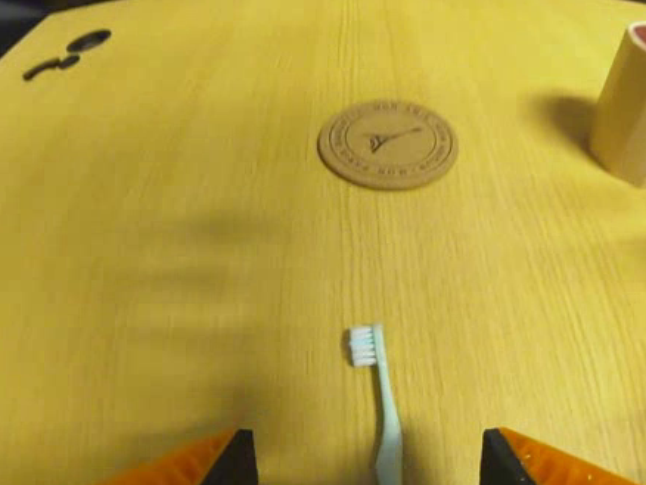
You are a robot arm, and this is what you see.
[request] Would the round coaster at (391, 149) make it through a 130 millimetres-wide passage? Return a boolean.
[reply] True
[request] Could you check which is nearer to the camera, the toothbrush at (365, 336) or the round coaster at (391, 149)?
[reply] Should be the toothbrush.
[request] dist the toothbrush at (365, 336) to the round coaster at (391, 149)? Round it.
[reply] It's about 15 centimetres.
